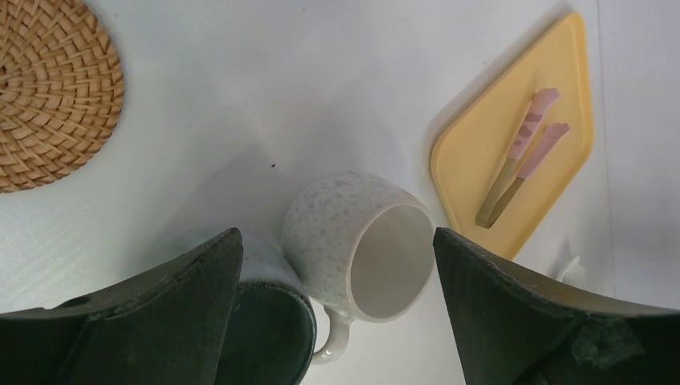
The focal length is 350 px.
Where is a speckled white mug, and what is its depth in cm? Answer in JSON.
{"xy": [358, 233], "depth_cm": 18.8}
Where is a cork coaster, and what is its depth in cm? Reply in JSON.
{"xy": [60, 62], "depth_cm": 16.3}
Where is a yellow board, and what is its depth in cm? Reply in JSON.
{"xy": [473, 143], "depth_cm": 36.5}
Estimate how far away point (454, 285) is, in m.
0.124
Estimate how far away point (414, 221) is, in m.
0.225
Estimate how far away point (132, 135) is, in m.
0.190
